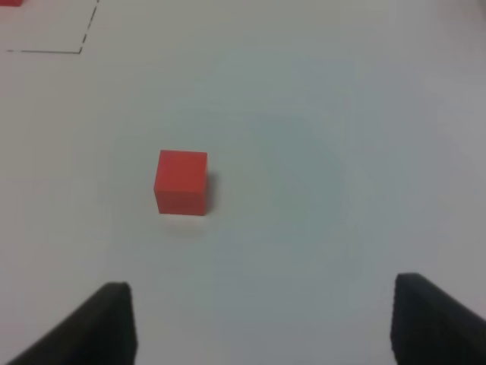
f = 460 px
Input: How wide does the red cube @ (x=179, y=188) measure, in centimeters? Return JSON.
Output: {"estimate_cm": 4.2}
